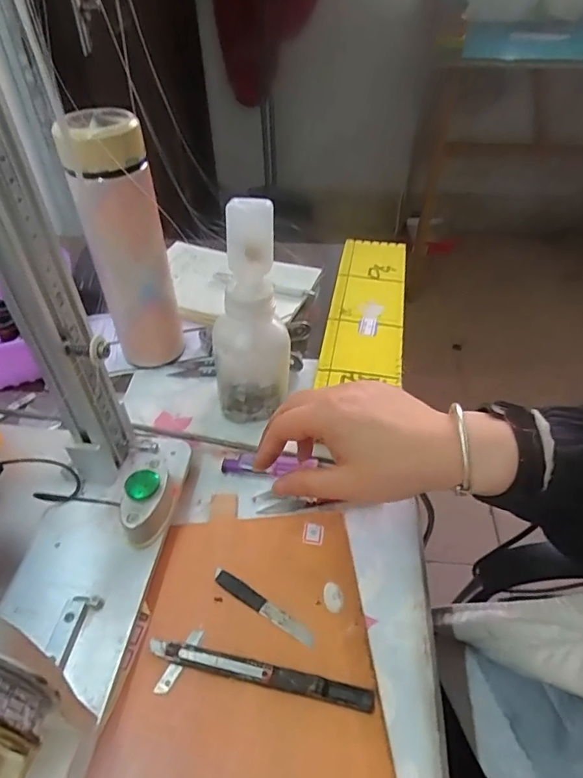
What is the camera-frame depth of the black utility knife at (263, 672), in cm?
29.6
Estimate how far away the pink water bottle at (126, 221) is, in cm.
43.8
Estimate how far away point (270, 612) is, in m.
0.33
